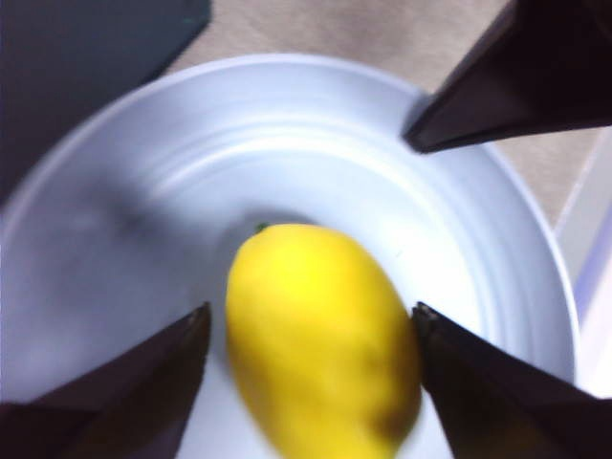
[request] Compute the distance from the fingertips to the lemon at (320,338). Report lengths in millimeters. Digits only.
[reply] 24
